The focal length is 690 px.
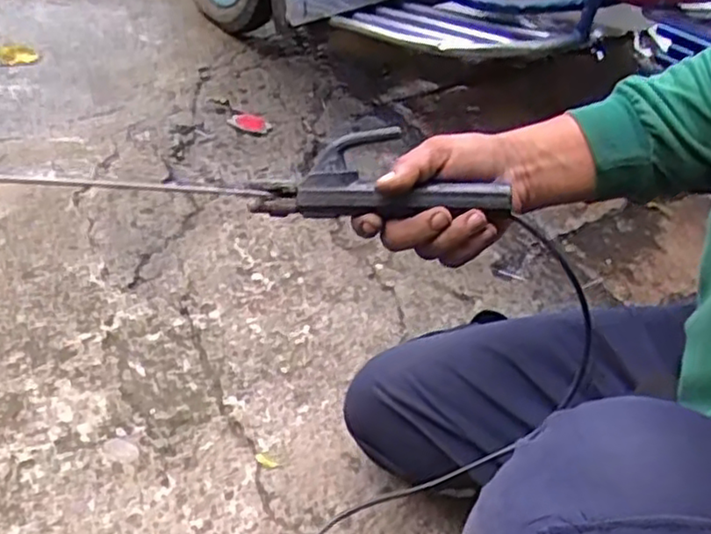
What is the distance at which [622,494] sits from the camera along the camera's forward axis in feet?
0.720

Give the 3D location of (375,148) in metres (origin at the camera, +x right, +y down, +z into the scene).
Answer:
(0.038, -0.226, 1.316)

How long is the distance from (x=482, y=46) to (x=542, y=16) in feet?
0.455

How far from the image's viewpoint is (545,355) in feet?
1.904

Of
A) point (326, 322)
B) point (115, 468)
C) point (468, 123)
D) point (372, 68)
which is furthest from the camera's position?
point (372, 68)

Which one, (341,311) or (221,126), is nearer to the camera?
(341,311)

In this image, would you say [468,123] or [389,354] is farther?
[468,123]

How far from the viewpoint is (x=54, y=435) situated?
2.228 ft

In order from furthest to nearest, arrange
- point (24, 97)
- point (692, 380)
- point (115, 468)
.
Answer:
point (24, 97) > point (115, 468) > point (692, 380)

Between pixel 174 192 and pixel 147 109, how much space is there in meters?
0.309

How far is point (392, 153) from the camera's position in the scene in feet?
4.421

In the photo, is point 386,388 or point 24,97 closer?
point 386,388

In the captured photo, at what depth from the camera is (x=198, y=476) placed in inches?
26.74

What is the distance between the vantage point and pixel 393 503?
71.0 cm

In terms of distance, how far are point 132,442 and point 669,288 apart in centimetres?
91.9

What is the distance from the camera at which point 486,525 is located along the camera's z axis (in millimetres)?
246

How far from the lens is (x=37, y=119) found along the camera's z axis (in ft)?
3.930

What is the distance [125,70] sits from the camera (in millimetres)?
1387

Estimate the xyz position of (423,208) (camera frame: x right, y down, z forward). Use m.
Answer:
(0.049, -0.042, 0.498)

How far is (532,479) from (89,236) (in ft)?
2.699

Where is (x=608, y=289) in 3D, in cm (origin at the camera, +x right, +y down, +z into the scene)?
(43.3, 3.8, 117.6)

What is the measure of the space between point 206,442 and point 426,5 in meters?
1.026

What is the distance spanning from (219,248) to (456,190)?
1.803ft
